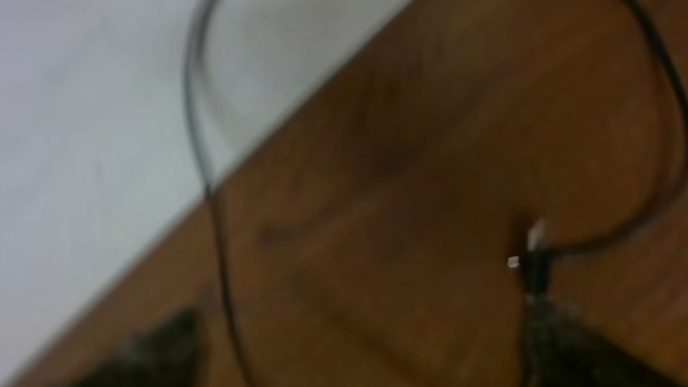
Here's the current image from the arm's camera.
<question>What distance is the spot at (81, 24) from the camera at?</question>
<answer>0.225 m</answer>
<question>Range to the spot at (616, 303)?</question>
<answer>0.239 m</answer>
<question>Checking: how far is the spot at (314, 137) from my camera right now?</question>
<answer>0.354 m</answer>
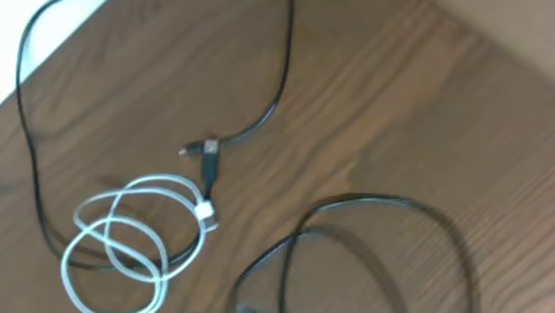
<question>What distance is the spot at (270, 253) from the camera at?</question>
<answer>0.429 m</answer>
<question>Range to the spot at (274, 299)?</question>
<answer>0.416 m</answer>
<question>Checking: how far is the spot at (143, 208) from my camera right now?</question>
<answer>0.459 m</answer>
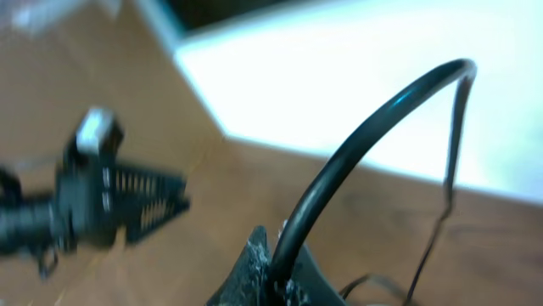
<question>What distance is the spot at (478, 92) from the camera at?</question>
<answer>0.383 m</answer>
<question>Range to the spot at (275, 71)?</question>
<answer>0.633 m</answer>
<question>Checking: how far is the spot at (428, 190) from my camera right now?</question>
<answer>0.548 m</answer>
